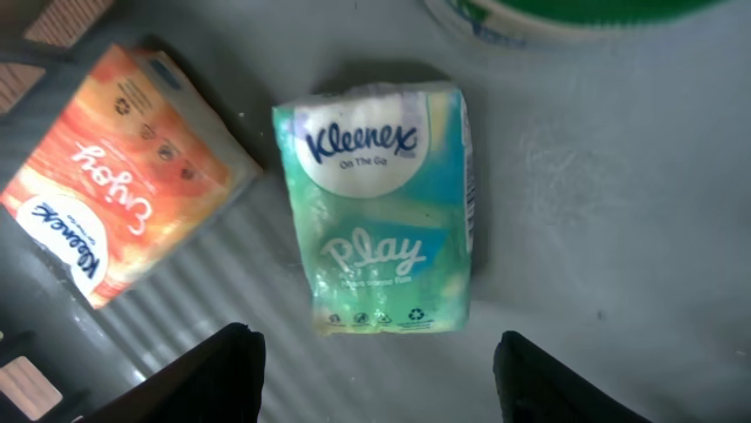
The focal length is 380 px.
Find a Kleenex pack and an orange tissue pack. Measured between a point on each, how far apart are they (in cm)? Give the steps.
Kleenex pack: pixel (373, 141), depth ≈ 10.0 cm
Orange tissue pack: pixel (139, 165), depth ≈ 11.4 cm
Offset across the image ≈ 7.1 cm
Depth offset = 11.4 − 10.0 = 1.4 cm
Straight-line distance = √(offset across the image² + depth offset²) = √(7.1² + 1.4²) = 7.2 cm
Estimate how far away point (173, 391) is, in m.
0.061
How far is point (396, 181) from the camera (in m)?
0.103
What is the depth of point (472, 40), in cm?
11.4
